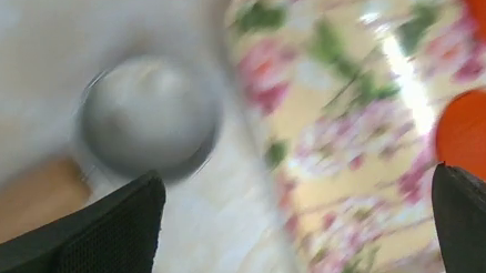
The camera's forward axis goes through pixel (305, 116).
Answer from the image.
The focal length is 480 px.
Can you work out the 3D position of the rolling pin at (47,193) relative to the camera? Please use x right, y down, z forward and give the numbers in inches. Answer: (-5.0, 1.5, 9.3)
